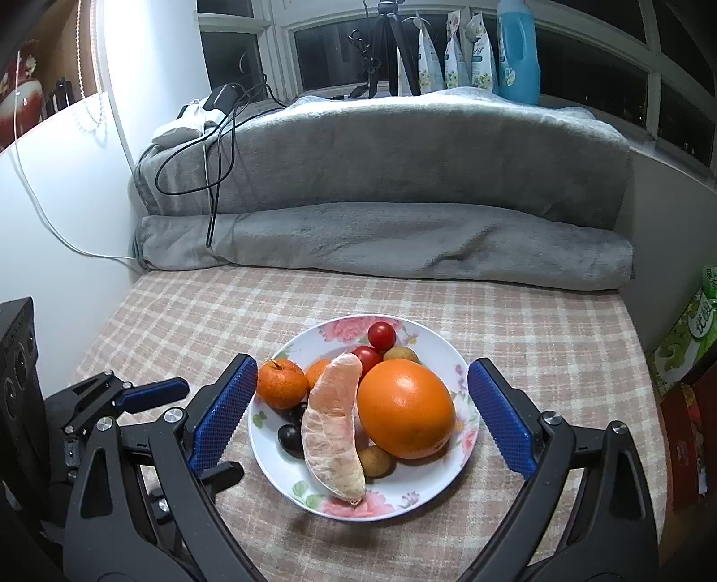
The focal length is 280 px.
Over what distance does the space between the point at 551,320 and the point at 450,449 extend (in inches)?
7.55

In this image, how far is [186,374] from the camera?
0.260 m

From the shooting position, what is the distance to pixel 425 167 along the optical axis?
11.55 inches

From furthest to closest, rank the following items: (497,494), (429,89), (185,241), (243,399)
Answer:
(429,89) → (185,241) → (497,494) → (243,399)

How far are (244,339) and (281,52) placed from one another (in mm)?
1073

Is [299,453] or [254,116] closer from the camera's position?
[299,453]

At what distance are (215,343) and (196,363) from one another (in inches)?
1.39

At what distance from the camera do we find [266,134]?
30.4cm

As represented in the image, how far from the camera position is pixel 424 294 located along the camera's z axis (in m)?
0.311

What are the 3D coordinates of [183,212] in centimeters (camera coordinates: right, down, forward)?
(-33.1, -13.1, 43.0)

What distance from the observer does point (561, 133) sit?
0.695 ft

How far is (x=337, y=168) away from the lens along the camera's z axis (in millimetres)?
321

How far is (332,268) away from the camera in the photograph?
1.165ft

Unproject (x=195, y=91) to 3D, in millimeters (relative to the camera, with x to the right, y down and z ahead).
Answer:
(-419, -486, 480)

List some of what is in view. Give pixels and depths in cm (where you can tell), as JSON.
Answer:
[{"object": "white wall", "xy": [53, 215]}, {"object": "tangerine", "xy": [281, 383], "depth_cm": 18.4}, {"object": "floral white plate", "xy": [405, 486], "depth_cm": 14.6}, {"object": "peeled citrus segment", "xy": [331, 430], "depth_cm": 16.9}, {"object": "rolled grey blanket", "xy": [385, 242], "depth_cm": 33.1}]

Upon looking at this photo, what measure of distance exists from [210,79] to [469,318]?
0.909m

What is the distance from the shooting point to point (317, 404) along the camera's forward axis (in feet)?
0.583
